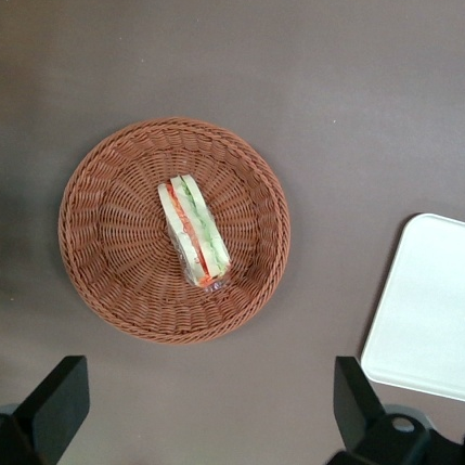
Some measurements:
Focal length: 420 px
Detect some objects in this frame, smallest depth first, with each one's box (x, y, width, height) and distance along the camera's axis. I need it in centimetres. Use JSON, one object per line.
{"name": "wrapped sandwich", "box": [158, 175, 72, 115], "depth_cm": 48.1}
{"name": "brown wicker basket", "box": [59, 118, 230, 226], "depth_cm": 58.3}

